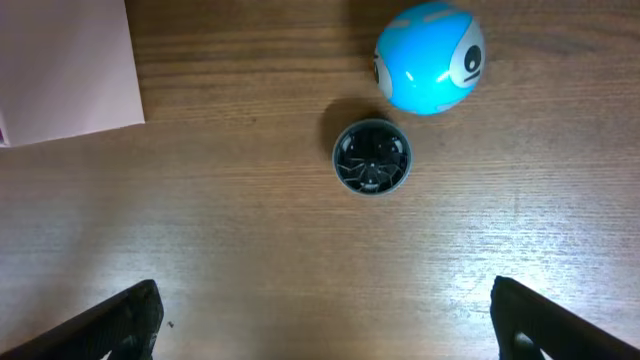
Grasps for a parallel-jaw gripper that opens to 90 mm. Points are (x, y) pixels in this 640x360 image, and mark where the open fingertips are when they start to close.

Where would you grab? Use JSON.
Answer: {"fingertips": [[320, 164], [422, 142]]}

